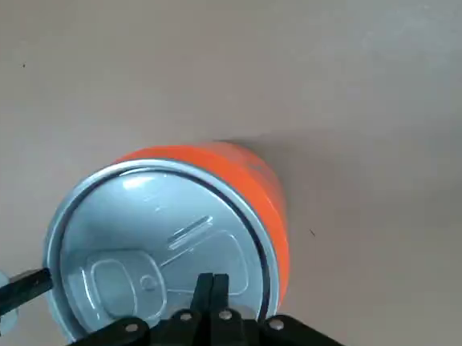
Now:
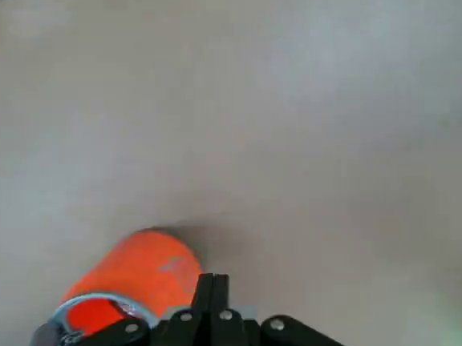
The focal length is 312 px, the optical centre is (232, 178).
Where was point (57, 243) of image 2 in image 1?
[87, 153]
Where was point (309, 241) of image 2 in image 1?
[461, 176]
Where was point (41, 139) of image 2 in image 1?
[84, 1]
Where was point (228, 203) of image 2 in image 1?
[341, 108]
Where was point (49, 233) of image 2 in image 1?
[78, 137]
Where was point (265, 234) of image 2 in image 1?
[393, 159]
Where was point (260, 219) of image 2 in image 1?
[387, 136]
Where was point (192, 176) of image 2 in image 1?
[292, 63]
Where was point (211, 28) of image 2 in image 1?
out of view
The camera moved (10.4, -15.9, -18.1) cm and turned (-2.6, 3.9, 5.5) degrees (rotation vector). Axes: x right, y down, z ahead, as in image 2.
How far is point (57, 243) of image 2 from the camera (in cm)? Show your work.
Same point in image 1: (87, 153)
Lens distortion: small
Without the rotation = (87, 153) rotated by (2.6, -3.9, -5.5) degrees = (57, 153)
Disparity in y = 153 − 243 = -90 px
Pixels from centre = 153 − 178 = -25 px
Depth = (focal length × move down − pixels from centre × move ahead) / disparity = (312 × (-15.9) − (-25) × (-18.1)) / (-90) = (-4960.8 − 452.5) / (-90) = -5413.3 / (-90) = 60.1 cm
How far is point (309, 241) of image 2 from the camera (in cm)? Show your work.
Same point in image 1: (461, 176)
Lens distortion: small
Without the rotation = (461, 176) rotated by (2.6, -3.9, -5.5) degrees = (429, 142)
Disparity in x = 429 − 309 = 120 px
Pixels from centre = 429 − 232 = 197 px
Depth = (focal length × move right − pixels from centre × move ahead) / disparity = (312 × 10.4 − 197 × (-18.1)) / 120 = (3244.8 − (-3565.7)) / 120 = 6810.5 / 120 = 56.8 cm
